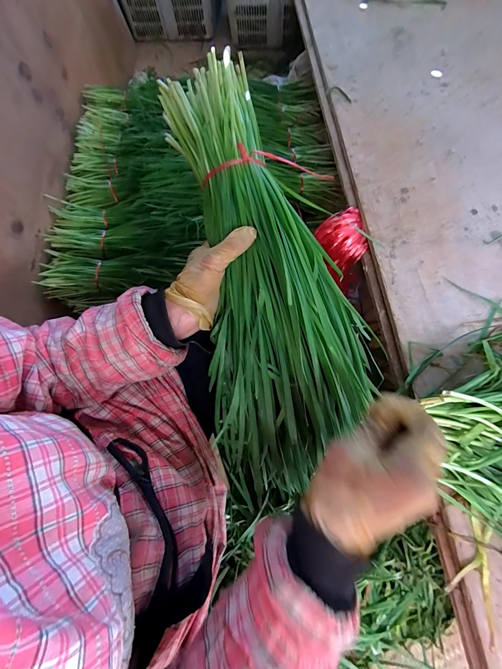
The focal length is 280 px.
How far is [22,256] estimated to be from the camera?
58.1 centimetres

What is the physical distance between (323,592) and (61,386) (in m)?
0.30

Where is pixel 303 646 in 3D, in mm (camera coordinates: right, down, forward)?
(32, 190, 168)

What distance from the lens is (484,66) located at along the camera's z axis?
0.60 m

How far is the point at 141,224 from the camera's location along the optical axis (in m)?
0.64

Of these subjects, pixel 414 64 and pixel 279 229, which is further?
pixel 414 64

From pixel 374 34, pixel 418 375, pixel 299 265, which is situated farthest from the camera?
pixel 374 34

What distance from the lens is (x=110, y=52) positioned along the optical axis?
1014mm

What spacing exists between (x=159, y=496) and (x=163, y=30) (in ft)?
5.95

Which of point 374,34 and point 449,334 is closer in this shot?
point 449,334

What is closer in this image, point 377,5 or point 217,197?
point 217,197

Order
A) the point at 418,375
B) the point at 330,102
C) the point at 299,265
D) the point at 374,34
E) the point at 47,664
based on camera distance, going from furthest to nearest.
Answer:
the point at 374,34 → the point at 330,102 → the point at 418,375 → the point at 299,265 → the point at 47,664

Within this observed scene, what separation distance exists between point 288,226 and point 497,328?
1.131 feet

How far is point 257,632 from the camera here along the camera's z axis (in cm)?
18.5

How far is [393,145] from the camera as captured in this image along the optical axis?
0.52 metres

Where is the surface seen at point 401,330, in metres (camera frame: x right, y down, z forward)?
(0.218, -0.006, 0.400)

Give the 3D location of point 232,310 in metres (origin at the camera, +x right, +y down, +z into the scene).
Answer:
(-0.021, -0.026, 0.308)

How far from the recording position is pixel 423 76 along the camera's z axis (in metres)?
0.59

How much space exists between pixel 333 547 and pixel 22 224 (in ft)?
2.56

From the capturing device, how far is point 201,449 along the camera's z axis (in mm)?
383

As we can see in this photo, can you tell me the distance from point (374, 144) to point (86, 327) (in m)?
0.59

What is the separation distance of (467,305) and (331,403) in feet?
0.97

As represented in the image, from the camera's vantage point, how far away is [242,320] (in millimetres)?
302
